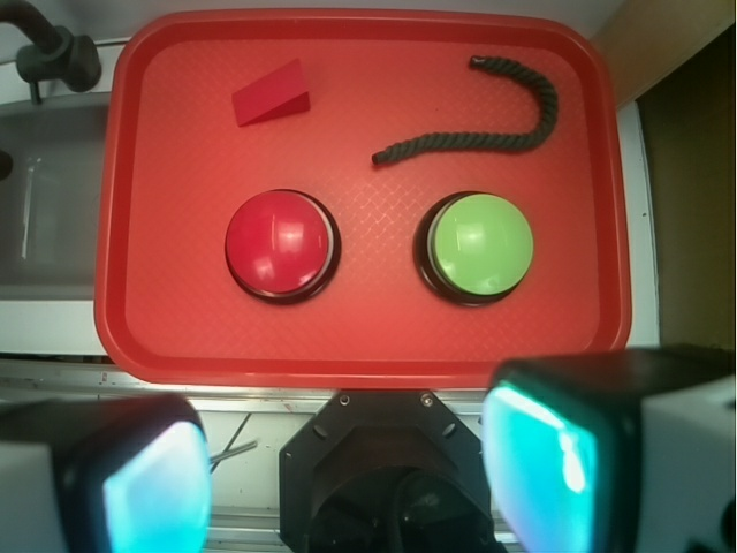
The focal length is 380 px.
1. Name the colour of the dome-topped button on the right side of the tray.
The button on the right is light green.
2. Farther one, pixel <350, 509> or pixel <83, 277>? Reply in plain English.
Between pixel <83, 277> and pixel <350, 509>, the one that lies farther from the camera is pixel <83, 277>.
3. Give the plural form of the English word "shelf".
The plural of "shelf" is "shelves".
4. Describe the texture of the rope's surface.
Twisted, ridged strands
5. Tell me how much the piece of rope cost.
I can't tell what the rope cost from a photo.
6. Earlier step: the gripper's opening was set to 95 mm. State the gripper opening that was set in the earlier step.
The gripper opening was set to 95 mm.
7. is pixel <441, 433> closer than 60 cm to the camera
Return a boolean.
true
8. What's the camera's distance to the wedge at <273, 95>? Reply in plain English.
The camera is separated from the wedge at <273, 95> by 29.2 cm.
